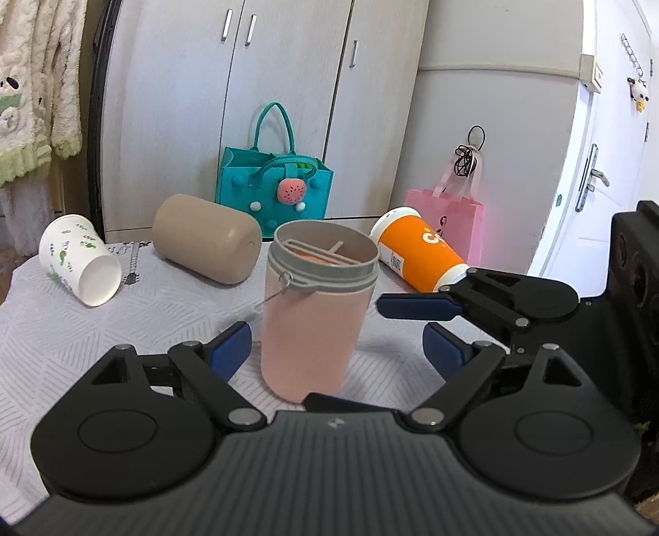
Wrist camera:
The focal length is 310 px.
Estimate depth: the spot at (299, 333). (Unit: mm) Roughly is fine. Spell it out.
One hundred sixty millimetres
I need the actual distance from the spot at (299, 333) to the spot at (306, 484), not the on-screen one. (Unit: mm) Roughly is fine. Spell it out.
One hundred twenty millimetres
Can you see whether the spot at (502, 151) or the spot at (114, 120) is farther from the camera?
The spot at (502, 151)
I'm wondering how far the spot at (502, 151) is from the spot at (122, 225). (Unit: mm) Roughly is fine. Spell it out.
One thousand one hundred thirty-seven millimetres
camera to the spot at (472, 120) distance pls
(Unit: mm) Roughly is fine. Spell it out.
Eight hundred fifty-nine millimetres
